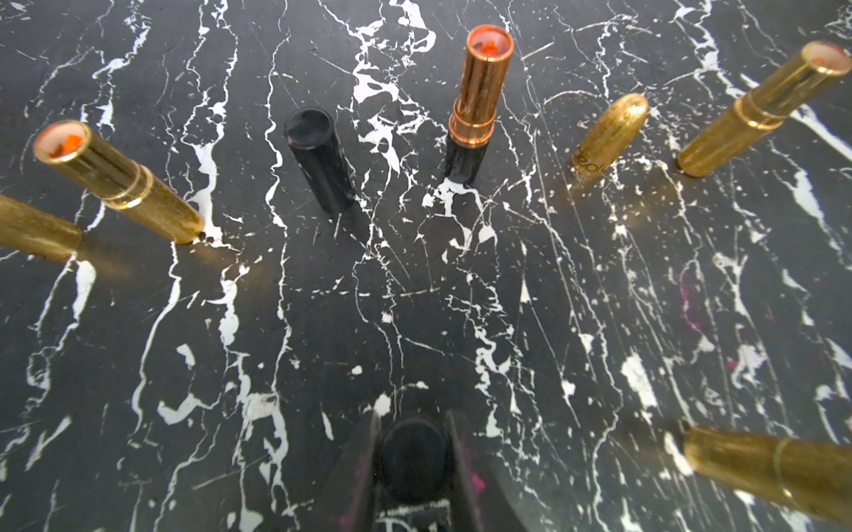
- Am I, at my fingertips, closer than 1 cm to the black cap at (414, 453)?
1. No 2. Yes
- 1
